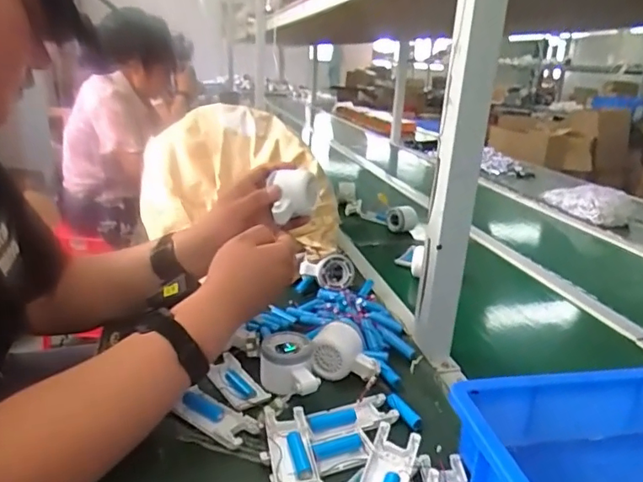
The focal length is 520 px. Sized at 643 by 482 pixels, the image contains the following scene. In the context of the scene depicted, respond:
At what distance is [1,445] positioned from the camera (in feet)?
1.422

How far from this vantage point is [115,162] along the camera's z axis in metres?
1.678

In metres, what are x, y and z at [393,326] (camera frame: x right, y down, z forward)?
(0.098, 0.117, 0.707)

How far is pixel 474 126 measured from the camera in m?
0.580

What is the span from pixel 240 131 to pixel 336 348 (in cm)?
54.7

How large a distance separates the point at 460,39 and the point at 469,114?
8.0 cm

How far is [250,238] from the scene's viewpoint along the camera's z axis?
0.574 m

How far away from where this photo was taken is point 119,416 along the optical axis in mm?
464

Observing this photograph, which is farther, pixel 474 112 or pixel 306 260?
pixel 306 260

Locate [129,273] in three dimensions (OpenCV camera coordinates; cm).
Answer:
(-25.6, 4.3, 70.1)

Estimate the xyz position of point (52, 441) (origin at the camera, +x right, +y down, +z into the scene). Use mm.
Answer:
(-227, 169, 447)

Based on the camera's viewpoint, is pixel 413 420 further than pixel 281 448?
Yes

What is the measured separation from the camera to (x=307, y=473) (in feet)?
1.478

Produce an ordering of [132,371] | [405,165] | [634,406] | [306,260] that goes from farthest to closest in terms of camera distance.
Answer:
[405,165] → [306,260] → [634,406] → [132,371]

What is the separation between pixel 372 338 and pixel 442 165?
24.3cm

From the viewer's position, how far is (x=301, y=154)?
0.998 m

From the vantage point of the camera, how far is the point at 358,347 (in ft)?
2.008

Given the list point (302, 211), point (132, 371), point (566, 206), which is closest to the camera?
point (132, 371)

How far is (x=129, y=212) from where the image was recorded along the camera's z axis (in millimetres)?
1721

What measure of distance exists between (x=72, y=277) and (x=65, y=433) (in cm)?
29.6

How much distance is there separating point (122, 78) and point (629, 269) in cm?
158.0

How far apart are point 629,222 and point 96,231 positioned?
1621 mm

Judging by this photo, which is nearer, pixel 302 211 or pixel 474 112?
pixel 474 112
